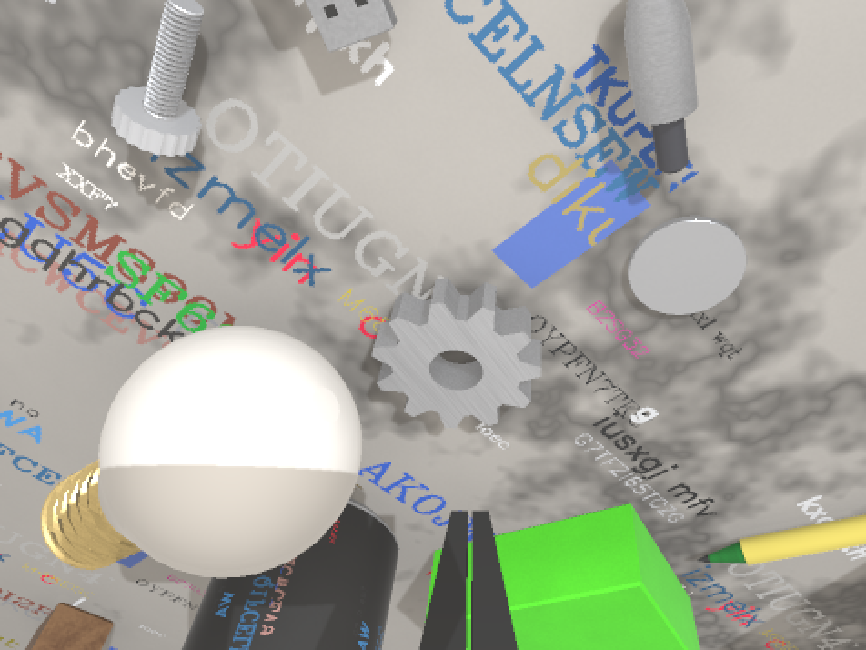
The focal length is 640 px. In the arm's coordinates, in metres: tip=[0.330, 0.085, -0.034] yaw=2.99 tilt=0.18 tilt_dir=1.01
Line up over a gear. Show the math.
Gear: at (457, 332)
Where the gripper would land: (483, 383)
Error right in the picture ≈ -0.006 m
Error up in the picture ≈ 0.015 m
Picture right, in the arm's axes = (cos(yaw), sin(yaw)) = (cos(2.99), sin(2.99)) = (-0.989, 0.151)
Picture up, in the arm's axes = (-sin(yaw), cos(yaw)) = (-0.151, -0.989)
Move = error right · picture right + error up · picture up = -0.006 · (-0.989, 0.151) + 0.015 · (-0.151, -0.989) = (0.004, -0.016) m
Goal = tip + move = (0.330, 0.085) + (0.004, -0.016) = (0.334, 0.069) m
Distance to move = √(0.004² + (-0.016)²) = 0.016 m
Lined up to begin with (within 0.02 m)? 0.016 < 0.02, so yes
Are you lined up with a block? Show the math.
Block: at (64, 645)
Where the gripper would land: (483, 383)
Error right in the picture ≈ -0.161 m
Error up in the picture ≈ -0.148 m
Picture right, in the arm's axes = (cos(yaw), sin(yaw)) = (cos(2.99), sin(2.99)) = (-0.989, 0.151)
Picture up, in the arm's axes = (-sin(yaw), cos(yaw)) = (-0.151, -0.989)
Move = error right · picture right + error up · picture up = -0.161 · (-0.989, 0.151) + (-0.148) · (-0.151, -0.989) = (0.182, 0.122) m
Goal = tip + move = (0.330, 0.085) + (0.182, 0.122) = (0.512, 0.207) m
Distance to move = √(0.182² + 0.122²) = 0.219 m
Lined up (within 0.02 m)? 0.219 ≥ 0.02, so no
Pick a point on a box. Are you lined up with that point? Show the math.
Box: at (594, 601)
Where the gripper would land: (483, 383)
Error right in the picture ≈ 0.032 m
Error up in the picture ≈ -0.064 m
Picture right, in the arm's axes = (cos(yaw), sin(yaw)) = (cos(2.99), sin(2.99)) = (-0.989, 0.151)
Picture up, in the arm's axes = (-sin(yaw), cos(yaw)) = (-0.151, -0.989)
Move = error right · picture right + error up · picture up = 0.032 · (-0.989, 0.151) + (-0.064) · (-0.151, -0.989) = (-0.022, 0.068) m
Goal = tip + move = (0.330, 0.085) + (-0.022, 0.068) = (0.308, 0.153) m
Distance to move = √((-0.022)² + 0.068²) = 0.071 m
Lined up (within 0.02 m)? 0.071 ≥ 0.02, so no
